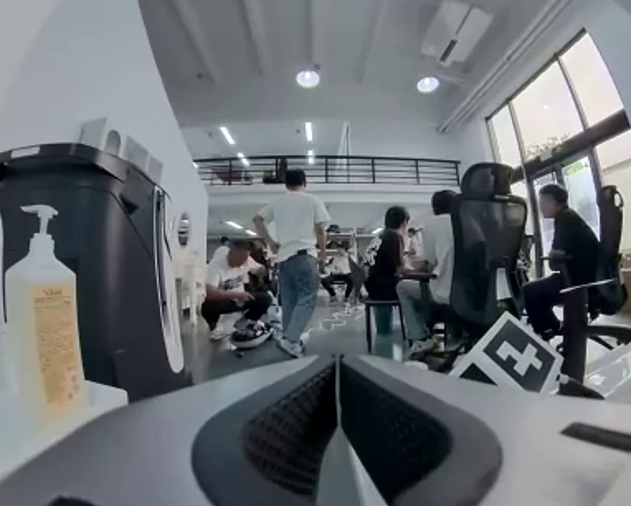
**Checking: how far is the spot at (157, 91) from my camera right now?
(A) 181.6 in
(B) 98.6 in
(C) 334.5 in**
(B)

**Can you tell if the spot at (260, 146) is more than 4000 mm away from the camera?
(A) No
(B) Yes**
(B)

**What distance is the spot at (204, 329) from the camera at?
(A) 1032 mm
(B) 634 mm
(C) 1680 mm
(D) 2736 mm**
(D)

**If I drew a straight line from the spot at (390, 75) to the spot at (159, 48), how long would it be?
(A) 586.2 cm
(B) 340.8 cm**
(A)

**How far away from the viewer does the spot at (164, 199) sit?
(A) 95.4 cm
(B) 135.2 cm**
(A)

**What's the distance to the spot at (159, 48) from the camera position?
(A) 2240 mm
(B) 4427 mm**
(B)

